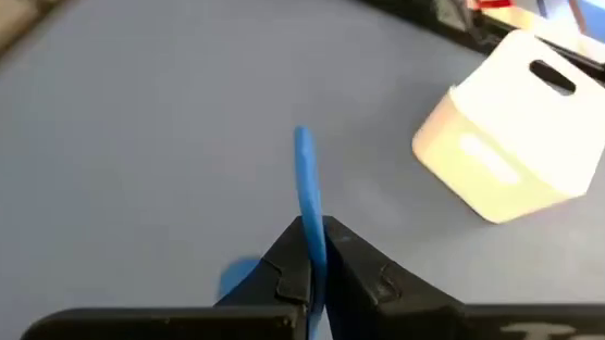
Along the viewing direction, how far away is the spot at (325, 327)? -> about 25.6 cm
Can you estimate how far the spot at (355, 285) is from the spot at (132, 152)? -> about 26.1 cm
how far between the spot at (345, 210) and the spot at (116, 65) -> about 24.4 cm
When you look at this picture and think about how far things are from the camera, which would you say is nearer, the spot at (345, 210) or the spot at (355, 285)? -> the spot at (355, 285)
